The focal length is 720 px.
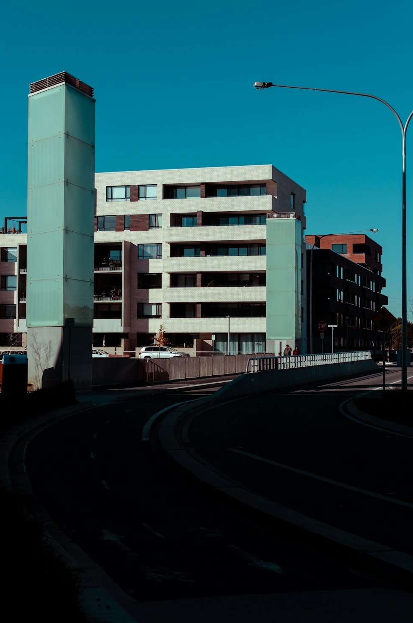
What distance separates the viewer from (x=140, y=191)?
253 ft

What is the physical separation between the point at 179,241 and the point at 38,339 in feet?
148

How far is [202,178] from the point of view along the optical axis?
75.2 metres

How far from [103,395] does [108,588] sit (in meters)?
25.2

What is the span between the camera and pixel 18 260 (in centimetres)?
7735

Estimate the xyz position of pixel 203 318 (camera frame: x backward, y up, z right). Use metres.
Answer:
(-74.01, -0.67, -0.26)

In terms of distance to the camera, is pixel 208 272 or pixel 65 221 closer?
pixel 65 221

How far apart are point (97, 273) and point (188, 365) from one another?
3381cm

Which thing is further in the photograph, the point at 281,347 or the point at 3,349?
the point at 3,349

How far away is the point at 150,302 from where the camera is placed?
76809 mm

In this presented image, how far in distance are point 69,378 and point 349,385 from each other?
647 inches

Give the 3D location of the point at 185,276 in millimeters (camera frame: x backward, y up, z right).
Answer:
(-76443, 3734, -2191)

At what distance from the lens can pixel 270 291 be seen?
5801 cm

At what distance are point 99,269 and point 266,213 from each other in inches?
728

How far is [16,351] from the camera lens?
220 feet

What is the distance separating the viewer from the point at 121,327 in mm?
75558

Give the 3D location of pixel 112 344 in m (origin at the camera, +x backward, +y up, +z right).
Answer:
(-76.82, -3.53, -9.97)

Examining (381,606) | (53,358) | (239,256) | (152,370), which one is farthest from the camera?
(239,256)

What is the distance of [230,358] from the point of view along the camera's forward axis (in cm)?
5128

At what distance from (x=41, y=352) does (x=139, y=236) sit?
156 feet

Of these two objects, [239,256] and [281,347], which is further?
[239,256]

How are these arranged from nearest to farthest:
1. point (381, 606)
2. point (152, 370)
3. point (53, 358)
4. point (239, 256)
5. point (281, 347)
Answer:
1. point (381, 606)
2. point (53, 358)
3. point (152, 370)
4. point (281, 347)
5. point (239, 256)

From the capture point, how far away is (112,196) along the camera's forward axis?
7794cm
